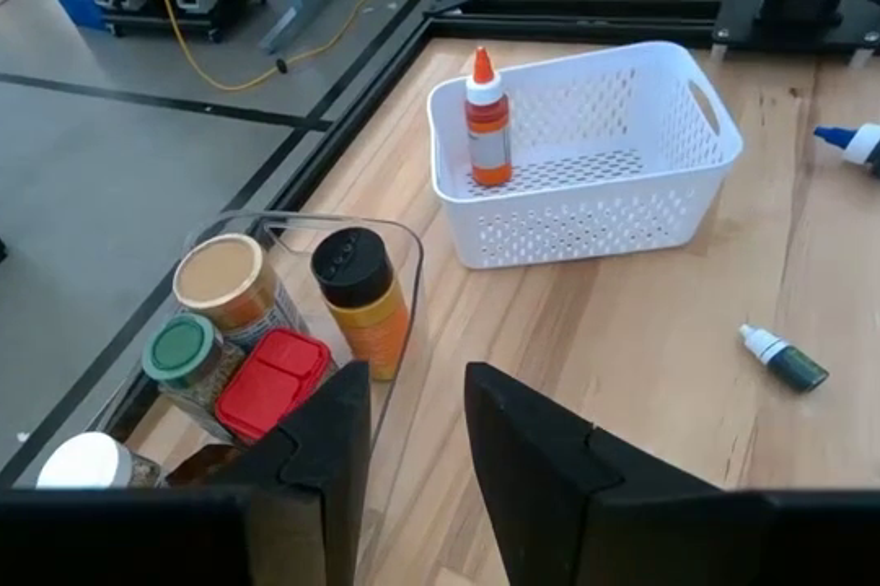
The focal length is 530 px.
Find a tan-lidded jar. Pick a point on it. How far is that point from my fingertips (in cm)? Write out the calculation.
Where the fingertips would meet: pixel (421, 389), depth ≈ 11.0 cm
Tan-lidded jar: pixel (228, 287), depth ≈ 30.9 cm
Forward = object depth − fingertip depth = 30.9 − 11.0 = 19.9 cm
Right of the fingertips ≈ -9.4 cm
Down from the fingertips ≈ -2.5 cm
Total distance = √(forward² + right² + down²) = √(19.9² + (-9.4)² + (-2.5)²) = 22.1 cm
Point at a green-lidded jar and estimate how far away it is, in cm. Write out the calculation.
Location: (193, 360)
Edge pixels: (176, 404), (232, 345)
Apparent size = √((232 − 176)² + (404 − 345)²) = 81 px
Real size ≈ 4.5 cm
Distance from the camera = focal length × real size ÷ apparent size = 530 × 4.5 ÷ 81 = 29.4 cm
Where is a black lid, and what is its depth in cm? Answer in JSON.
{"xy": [352, 267], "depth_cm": 29.5}
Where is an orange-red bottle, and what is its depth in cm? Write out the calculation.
Location: (486, 95)
Edge pixels: (485, 49), (490, 184)
Apparent size = √((490 − 485)² + (184 − 49)²) = 135 px
Real size ≈ 10.9 cm
Distance from the camera = focal length × real size ÷ apparent size = 530 × 10.9 ÷ 135 = 42.8 cm
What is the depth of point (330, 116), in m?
2.09
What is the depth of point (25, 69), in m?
3.08
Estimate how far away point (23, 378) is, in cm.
162.1
